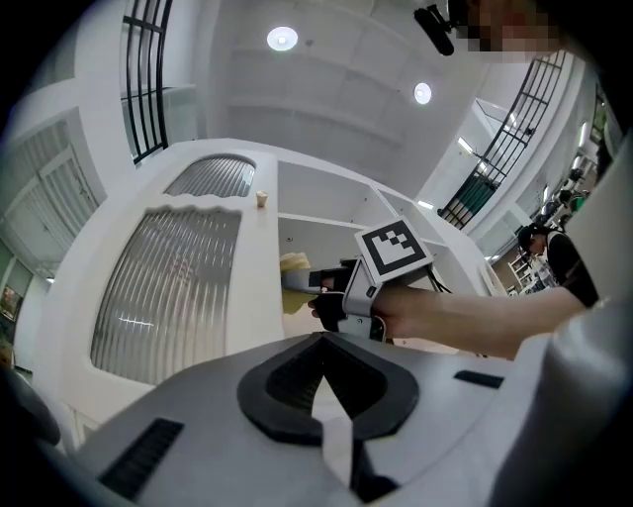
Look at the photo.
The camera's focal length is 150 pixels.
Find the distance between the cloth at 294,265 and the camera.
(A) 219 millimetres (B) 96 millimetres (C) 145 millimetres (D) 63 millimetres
(A) 219 millimetres
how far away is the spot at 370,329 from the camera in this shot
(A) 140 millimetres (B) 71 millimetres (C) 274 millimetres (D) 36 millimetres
(A) 140 millimetres
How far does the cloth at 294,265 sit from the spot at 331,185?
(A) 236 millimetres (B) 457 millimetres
(B) 457 millimetres
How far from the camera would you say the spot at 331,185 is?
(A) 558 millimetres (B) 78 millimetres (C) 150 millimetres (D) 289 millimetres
(A) 558 millimetres
